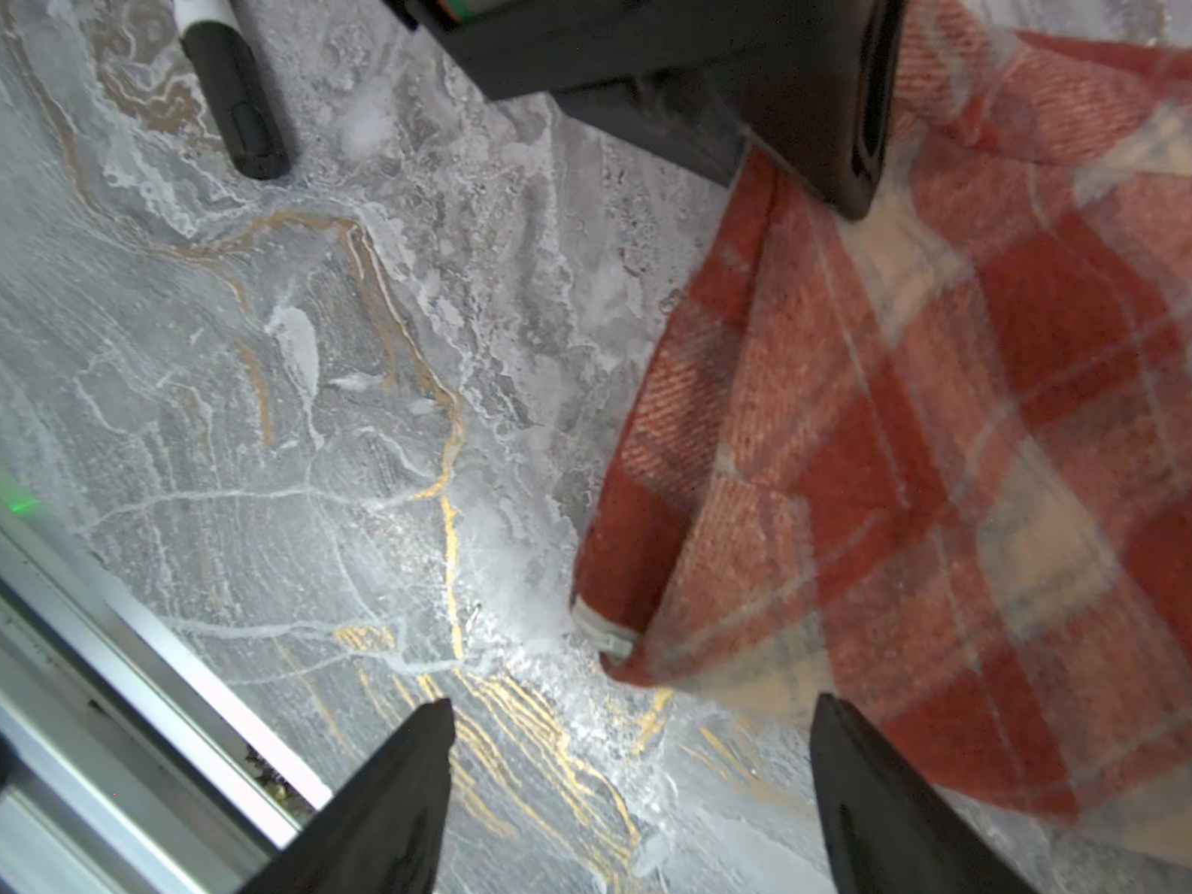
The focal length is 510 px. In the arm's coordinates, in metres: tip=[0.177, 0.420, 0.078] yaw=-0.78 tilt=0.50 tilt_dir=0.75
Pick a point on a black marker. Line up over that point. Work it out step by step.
Black marker: at (235, 101)
Where the gripper would land: (642, 624)
Error right in the picture: about -0.119 m
Error up in the picture: about 0.144 m
Picture right, in the arm's axes = (cos(yaw), sin(yaw)) = (cos(-0.78), sin(-0.78)) = (0.711, -0.703)
Picture up, in the arm's axes = (-sin(yaw), cos(yaw)) = (0.703, 0.711)
Move = error right * picture right + error up * picture up = -0.119 * (0.711, -0.703) + 0.144 * (0.703, 0.711) = (0.017, 0.186) m
New position = tip + move = (0.177, 0.420) + (0.017, 0.186) = (0.194, 0.606) m
Distance to move = sqrt(0.017^2 + 0.186^2) = 0.187 m
Lined up already (within 0.02 m)? 0.187 >= 0.02, so no
